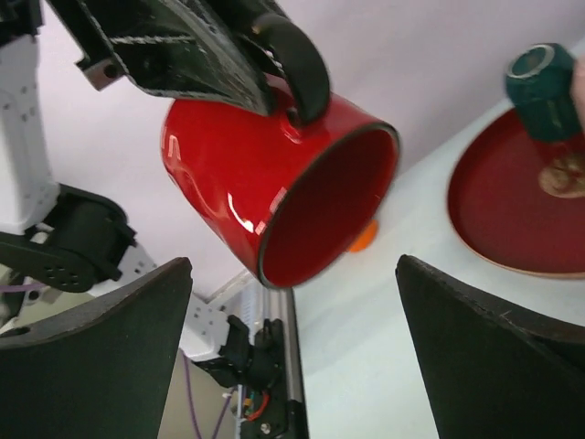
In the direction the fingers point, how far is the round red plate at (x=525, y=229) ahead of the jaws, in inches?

Around 7.3in

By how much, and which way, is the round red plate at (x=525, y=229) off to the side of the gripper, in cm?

Right: 28.0cm

